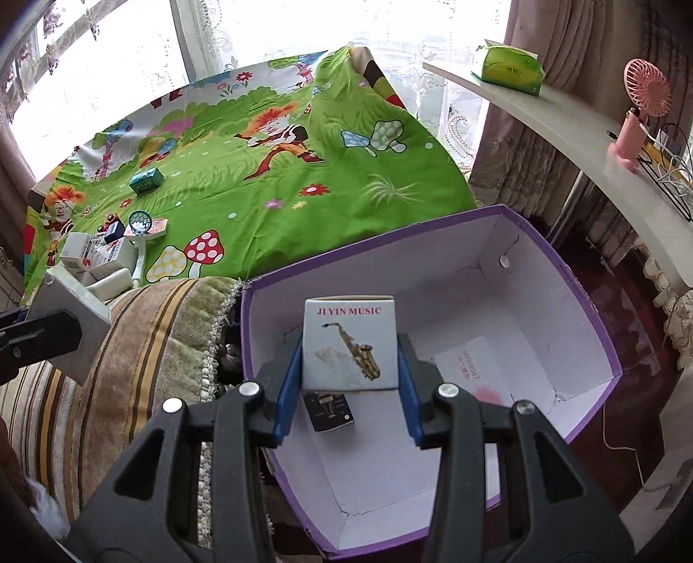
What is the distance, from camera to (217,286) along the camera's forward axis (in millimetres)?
218

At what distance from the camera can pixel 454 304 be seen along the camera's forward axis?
0.323 m

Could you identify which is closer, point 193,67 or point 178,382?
point 178,382

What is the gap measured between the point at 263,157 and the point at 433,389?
413 millimetres

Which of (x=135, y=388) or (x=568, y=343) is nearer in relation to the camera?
(x=135, y=388)

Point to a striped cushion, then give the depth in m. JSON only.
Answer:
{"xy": [143, 347], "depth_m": 0.131}

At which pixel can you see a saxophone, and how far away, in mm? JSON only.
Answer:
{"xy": [350, 347], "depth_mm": 106}

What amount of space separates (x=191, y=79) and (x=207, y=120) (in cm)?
20.3

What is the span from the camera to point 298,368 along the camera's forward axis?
0.097 m

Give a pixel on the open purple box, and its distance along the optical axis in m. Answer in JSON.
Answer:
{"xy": [563, 269], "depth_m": 0.215}

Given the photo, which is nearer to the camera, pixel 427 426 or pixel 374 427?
pixel 427 426

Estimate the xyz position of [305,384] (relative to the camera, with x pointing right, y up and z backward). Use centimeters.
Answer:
(-1.8, -4.7, -10.0)

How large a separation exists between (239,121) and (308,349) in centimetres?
57.0

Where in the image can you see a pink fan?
[641, 113]

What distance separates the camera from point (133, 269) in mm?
256

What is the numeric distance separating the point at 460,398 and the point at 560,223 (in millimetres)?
753

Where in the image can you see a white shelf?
(563, 121)

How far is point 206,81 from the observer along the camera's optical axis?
0.504 meters

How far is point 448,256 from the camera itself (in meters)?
0.314

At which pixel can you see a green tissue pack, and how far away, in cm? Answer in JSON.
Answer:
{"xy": [509, 69], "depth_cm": 32.6}

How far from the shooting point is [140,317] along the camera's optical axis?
0.481 ft

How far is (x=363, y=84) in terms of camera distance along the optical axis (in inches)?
13.73

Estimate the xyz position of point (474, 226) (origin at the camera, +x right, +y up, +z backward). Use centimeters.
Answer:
(14.2, 4.9, -28.1)
